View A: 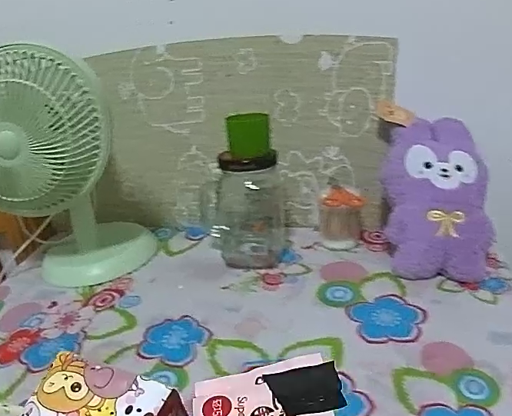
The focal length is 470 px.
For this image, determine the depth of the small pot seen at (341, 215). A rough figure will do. 61 cm
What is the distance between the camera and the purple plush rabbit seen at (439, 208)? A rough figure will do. 54 cm
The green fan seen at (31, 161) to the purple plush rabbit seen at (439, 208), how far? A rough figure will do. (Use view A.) 47 cm
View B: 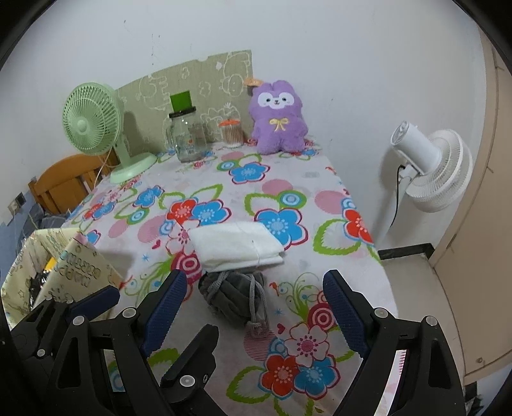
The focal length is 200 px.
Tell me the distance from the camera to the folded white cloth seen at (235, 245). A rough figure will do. 19 cm
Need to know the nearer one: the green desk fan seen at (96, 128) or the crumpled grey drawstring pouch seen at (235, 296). The crumpled grey drawstring pouch
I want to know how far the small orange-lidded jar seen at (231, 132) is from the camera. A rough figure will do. 49 cm
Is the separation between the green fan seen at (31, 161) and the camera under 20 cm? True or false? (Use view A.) False
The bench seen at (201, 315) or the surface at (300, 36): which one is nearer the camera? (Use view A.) The bench seen at (201, 315)
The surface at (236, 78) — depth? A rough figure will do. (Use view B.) 46 cm
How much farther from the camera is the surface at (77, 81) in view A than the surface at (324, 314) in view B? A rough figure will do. 31 cm
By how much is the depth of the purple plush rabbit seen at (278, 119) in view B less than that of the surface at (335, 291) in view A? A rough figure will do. 11 cm
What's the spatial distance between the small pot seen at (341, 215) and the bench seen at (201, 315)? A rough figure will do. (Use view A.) 23 cm
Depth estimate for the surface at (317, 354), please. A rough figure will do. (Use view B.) 14 cm
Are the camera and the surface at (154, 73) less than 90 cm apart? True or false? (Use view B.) True
